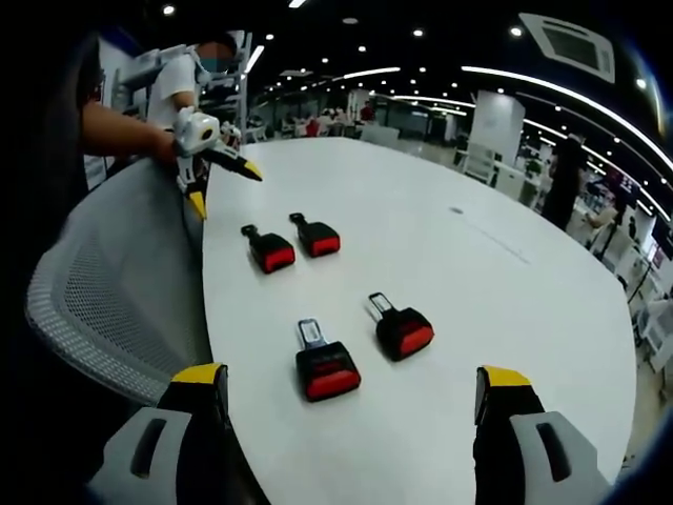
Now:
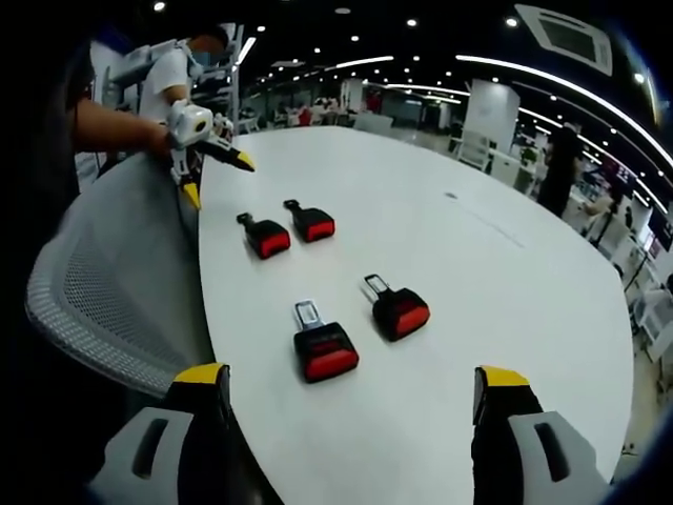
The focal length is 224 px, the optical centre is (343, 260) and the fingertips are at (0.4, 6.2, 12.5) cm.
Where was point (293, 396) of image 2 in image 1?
[294, 413]
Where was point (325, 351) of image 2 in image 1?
[327, 372]
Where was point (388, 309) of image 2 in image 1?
[392, 329]
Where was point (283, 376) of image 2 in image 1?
[284, 393]
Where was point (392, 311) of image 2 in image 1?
[396, 331]
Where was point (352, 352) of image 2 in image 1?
[354, 373]
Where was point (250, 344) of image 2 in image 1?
[252, 360]
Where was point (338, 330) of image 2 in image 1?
[340, 350]
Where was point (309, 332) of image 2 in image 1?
[312, 352]
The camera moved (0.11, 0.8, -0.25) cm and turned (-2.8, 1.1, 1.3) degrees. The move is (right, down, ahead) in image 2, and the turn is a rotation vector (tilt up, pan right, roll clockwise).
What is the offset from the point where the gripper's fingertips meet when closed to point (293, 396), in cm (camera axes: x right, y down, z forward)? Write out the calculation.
In image 1: (294, 413)
Lens distortion: too large to triangulate
Depth by eye ≈ 17.1 cm
Right of the camera ≈ -4.4 cm
Down from the camera ≈ 12.2 cm
From the fingertips = (right, down, depth) − fingertips = (-4.4, 12.2, 17.1) − (0.4, 6.2, 12.5) = (-4.8, 6.0, 4.6) cm
Between the fingers? no
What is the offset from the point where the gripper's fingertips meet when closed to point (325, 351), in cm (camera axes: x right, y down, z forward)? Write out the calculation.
In image 1: (327, 372)
Lens distortion: small
Without the rotation = (327, 372) rotated by (2.8, -1.1, -1.3) degrees = (325, 359)
Disparity in y = 359 − 351 = 8 px, too small to triangulate
Depth by eye ≈ 18.2 cm
Right of the camera ≈ -1.6 cm
Down from the camera ≈ 7.9 cm
From the fingertips = (right, down, depth) − fingertips = (-1.6, 7.9, 18.2) − (0.4, 6.2, 12.5) = (-2.0, 1.7, 5.7) cm
Between the fingers? no
